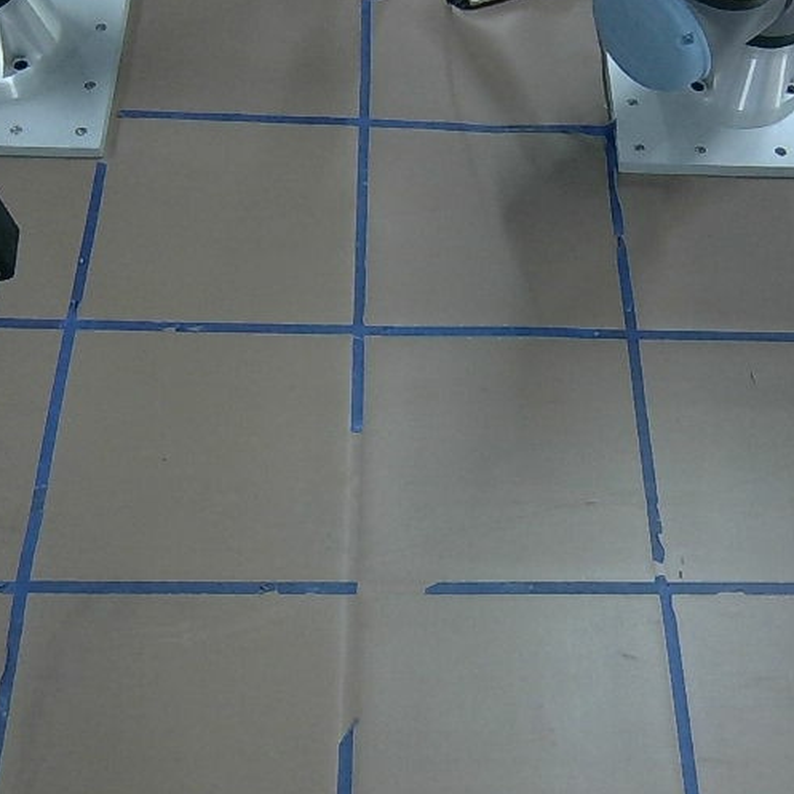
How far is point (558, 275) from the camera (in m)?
1.009
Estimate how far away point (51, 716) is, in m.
0.797
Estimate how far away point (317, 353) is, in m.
0.953
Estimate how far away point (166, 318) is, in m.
0.968
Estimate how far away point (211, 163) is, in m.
1.052
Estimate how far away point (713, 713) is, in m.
0.814
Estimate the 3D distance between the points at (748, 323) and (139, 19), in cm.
69.2
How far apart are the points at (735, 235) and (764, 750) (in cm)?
47.8
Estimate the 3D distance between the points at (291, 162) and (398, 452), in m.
0.329
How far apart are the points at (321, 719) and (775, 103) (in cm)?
72.6
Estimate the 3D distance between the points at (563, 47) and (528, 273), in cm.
29.6
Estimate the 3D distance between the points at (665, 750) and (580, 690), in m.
0.072
